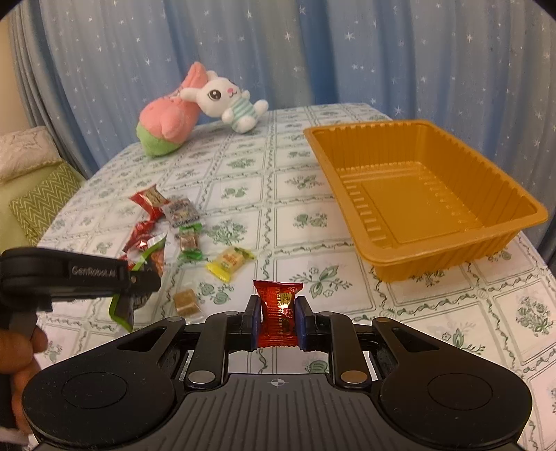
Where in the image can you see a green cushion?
(41, 201)

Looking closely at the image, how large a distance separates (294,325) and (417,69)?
2.735 feet

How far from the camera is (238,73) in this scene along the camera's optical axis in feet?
2.358

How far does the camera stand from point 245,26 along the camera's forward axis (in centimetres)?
60.9

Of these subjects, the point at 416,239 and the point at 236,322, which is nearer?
the point at 236,322

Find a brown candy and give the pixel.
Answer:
[185,301]

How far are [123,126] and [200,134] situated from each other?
0.621 metres

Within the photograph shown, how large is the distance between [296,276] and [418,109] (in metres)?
0.760

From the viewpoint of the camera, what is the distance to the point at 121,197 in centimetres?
42.2

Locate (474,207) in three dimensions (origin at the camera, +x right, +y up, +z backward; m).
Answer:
(0.240, 0.040, -0.248)

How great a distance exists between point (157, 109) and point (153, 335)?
0.558m

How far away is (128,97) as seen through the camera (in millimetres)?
822

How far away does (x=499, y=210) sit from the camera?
8.15 inches

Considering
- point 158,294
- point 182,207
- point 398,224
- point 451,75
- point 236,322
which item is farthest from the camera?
point 451,75

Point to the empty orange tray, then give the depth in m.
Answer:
(427, 253), 0.149 m

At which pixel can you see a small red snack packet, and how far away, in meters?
[278, 312], 0.126 meters

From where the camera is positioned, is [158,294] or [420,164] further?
[420,164]

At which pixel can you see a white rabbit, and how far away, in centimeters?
[226, 101], 50.3 centimeters

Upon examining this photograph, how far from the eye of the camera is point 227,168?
41.4 centimetres

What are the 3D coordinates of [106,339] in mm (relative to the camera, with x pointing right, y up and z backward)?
(-169, -99, -205)

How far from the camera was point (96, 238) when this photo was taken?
34.3 centimetres

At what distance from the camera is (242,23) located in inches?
23.63
